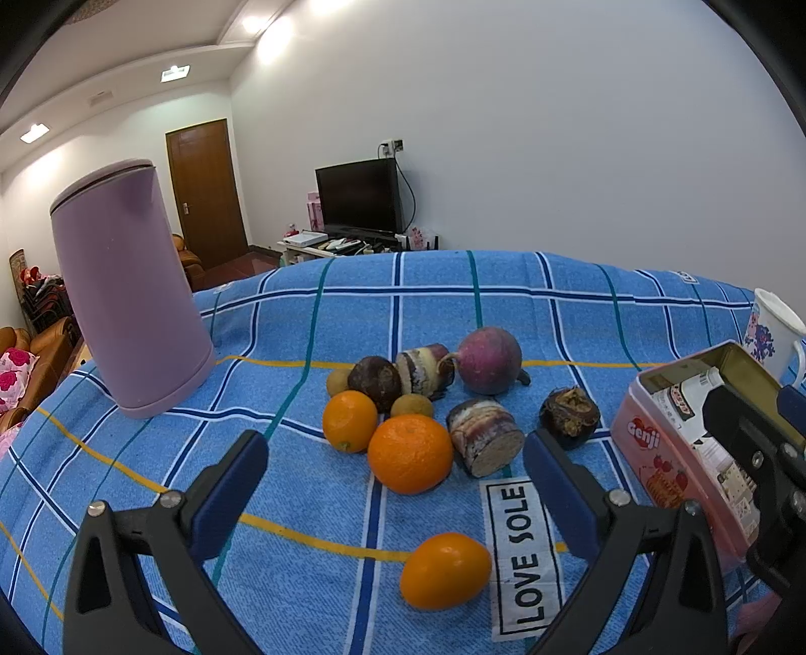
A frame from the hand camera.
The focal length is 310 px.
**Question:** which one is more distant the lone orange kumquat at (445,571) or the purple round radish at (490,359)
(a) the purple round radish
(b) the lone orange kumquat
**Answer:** a

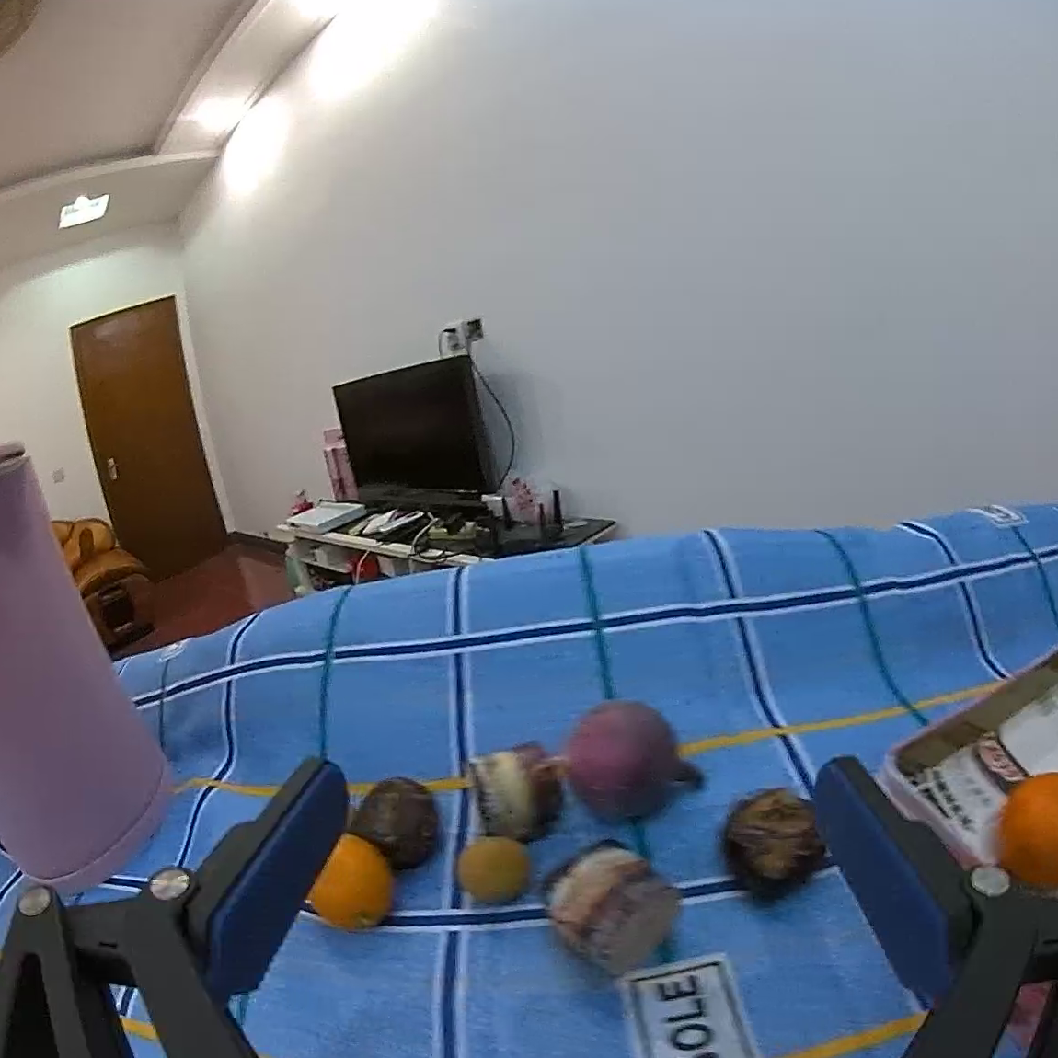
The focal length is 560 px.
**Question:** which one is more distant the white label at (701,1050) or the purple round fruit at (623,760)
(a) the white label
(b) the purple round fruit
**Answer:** b

